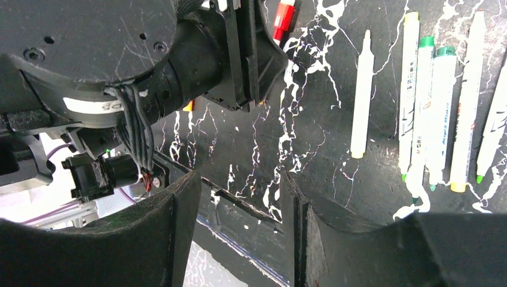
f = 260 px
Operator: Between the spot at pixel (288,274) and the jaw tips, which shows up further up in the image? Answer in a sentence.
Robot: In the image, the jaw tips appear further up.
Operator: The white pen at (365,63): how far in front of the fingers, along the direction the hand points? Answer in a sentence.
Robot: Measured along the approach axis, the fingertips are short of the white pen at (365,63) by 116 mm.
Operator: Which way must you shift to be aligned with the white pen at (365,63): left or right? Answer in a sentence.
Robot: Compared with the jaws, the white pen at (365,63) is off to the right.
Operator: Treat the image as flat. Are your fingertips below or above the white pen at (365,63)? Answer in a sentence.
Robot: In the image, the fingertips are below the white pen at (365,63).
